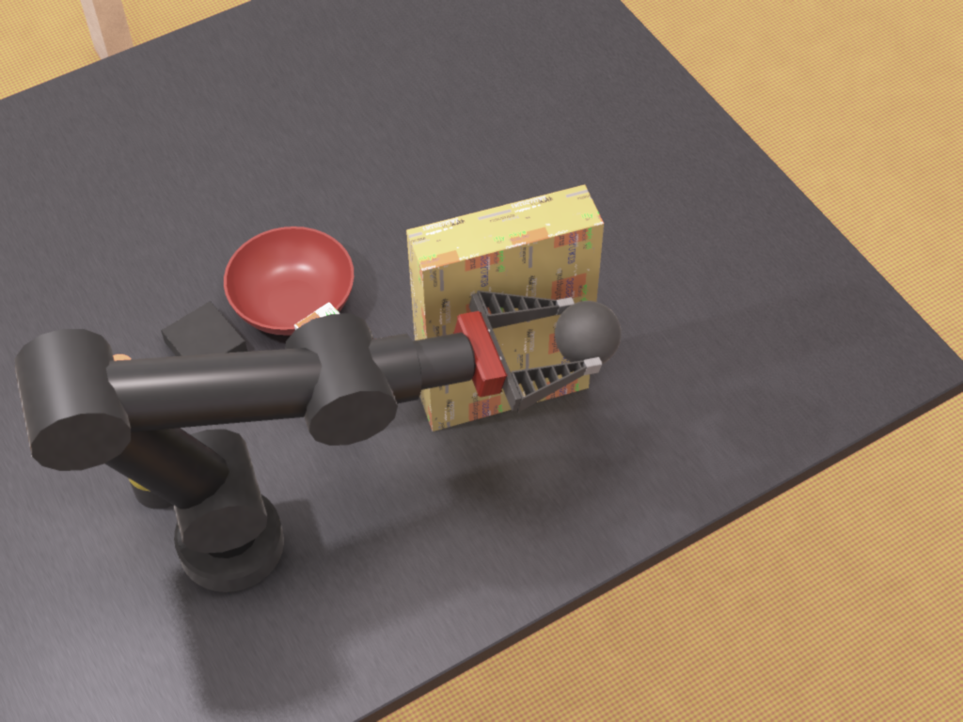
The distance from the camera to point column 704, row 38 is 3.32 m.
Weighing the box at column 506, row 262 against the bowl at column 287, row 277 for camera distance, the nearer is the box.
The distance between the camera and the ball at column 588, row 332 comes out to 1.48 m.
